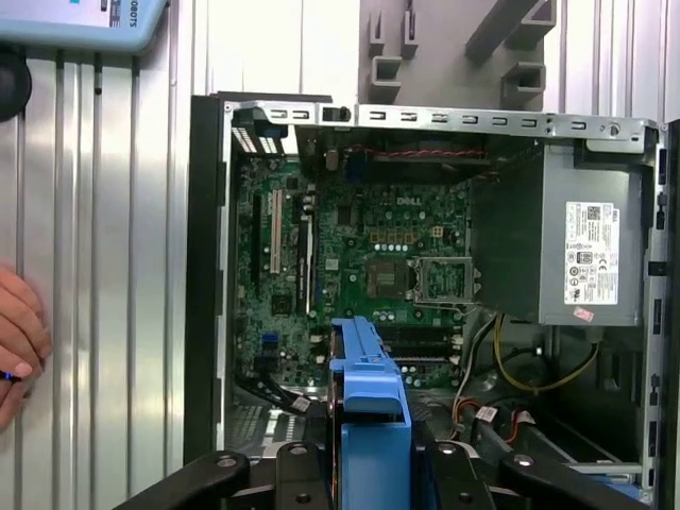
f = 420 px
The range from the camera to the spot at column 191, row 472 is 102 mm.
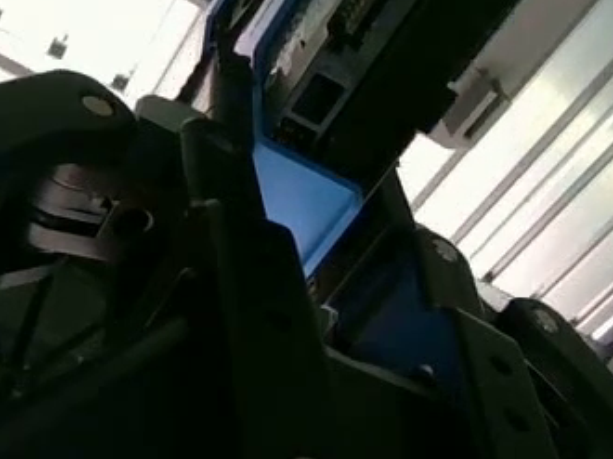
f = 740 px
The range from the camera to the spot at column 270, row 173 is 122 mm.
